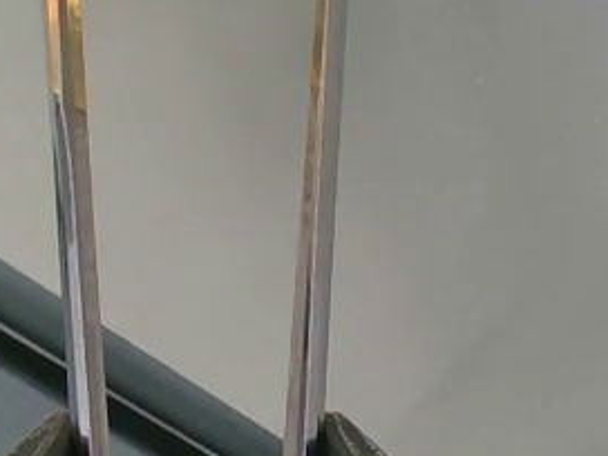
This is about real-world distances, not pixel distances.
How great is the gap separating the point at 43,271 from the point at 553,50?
160mm

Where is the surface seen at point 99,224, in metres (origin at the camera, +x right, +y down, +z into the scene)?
(-0.062, -0.001, 0.262)

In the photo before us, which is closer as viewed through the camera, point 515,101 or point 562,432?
point 515,101

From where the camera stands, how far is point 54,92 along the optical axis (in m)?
0.24

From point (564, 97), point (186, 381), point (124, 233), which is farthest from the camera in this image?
point (186, 381)

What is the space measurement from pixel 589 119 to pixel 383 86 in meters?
0.06

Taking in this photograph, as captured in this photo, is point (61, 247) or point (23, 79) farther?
point (61, 247)

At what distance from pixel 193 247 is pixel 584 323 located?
0.12m

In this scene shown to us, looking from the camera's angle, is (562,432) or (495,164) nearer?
(495,164)

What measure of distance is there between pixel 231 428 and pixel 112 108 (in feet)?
0.39

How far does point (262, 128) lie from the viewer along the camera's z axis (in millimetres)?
247

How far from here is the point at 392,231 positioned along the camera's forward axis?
0.26 meters

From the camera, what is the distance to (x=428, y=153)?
0.811 ft

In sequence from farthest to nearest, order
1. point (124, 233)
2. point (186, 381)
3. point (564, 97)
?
point (186, 381) > point (124, 233) > point (564, 97)

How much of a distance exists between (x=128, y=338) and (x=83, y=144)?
66 millimetres

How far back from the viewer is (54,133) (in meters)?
0.25

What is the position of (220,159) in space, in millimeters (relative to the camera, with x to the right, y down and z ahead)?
(-24, -19, 252)

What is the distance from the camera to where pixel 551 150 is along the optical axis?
246 millimetres

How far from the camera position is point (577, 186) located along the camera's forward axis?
0.25m

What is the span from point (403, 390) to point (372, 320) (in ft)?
0.09

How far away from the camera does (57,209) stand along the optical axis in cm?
26.0

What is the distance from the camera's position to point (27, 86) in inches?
9.66

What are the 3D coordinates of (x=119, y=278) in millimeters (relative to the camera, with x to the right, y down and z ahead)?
(-58, 16, 268)
